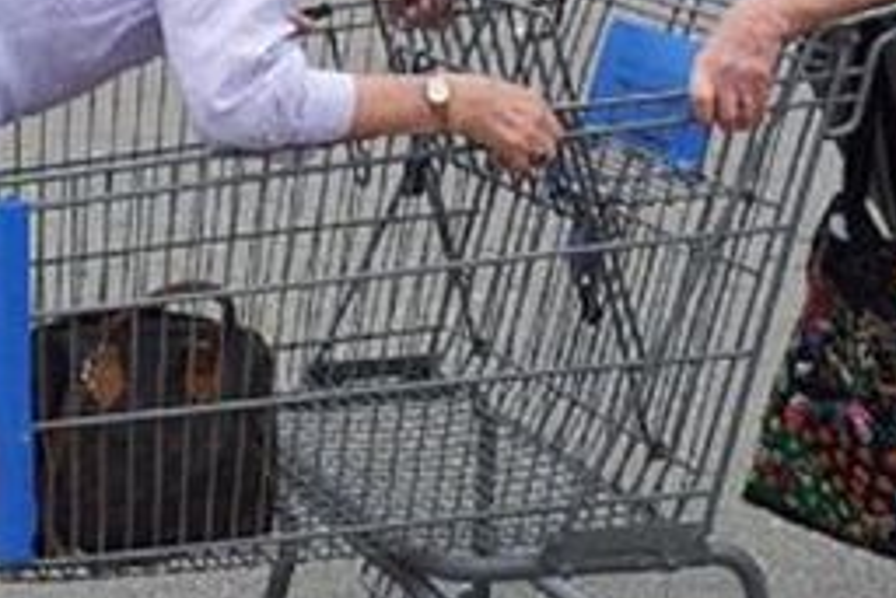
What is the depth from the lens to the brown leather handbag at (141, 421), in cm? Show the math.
Opposite edges: (156, 293), (155, 553)
Real span across the line of sight ≈ 30.8 cm
Apparent span = √((156 - 155)² + (553 - 293)²) = 260 px
Focal length ≈ 2410 px
Depth = focal length · real span / apparent span = 2410 · 30.8 / 260 = 285.5 cm
